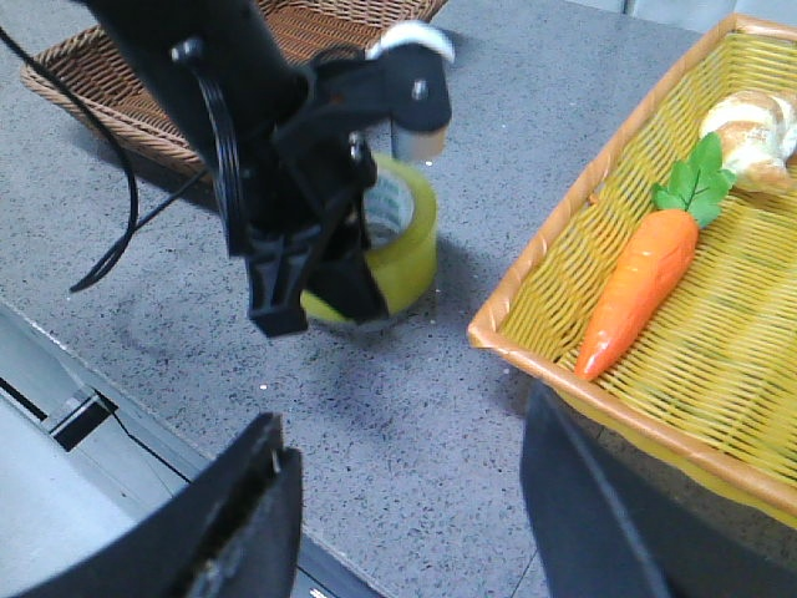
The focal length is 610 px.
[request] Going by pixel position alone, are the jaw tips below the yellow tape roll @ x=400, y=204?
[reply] yes
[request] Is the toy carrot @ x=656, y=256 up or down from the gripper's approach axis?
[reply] down
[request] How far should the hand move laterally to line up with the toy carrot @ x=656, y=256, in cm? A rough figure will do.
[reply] right 15
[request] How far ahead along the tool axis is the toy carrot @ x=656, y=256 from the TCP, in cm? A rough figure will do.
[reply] 26
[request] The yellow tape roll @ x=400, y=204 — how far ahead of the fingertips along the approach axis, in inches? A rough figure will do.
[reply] 10
